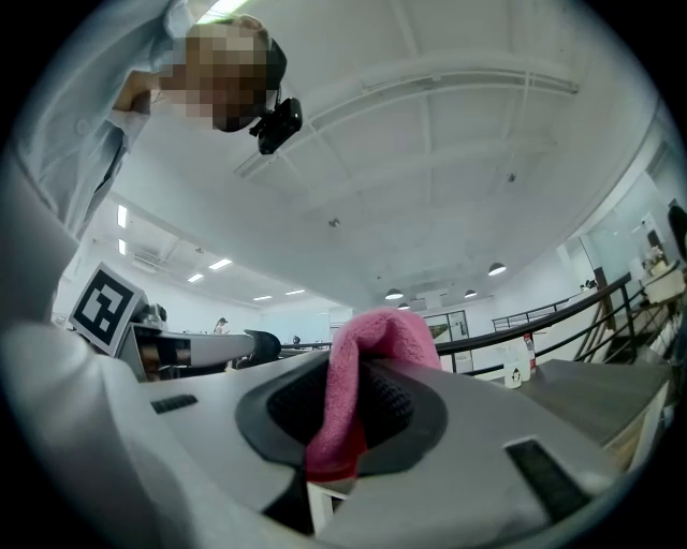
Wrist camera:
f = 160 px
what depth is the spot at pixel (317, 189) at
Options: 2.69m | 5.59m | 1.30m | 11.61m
2.69m
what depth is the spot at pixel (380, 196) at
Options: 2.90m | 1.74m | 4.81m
2.90m
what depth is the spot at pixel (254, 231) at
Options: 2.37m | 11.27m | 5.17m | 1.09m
2.37m
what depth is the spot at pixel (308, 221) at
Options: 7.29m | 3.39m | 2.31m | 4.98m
3.39m
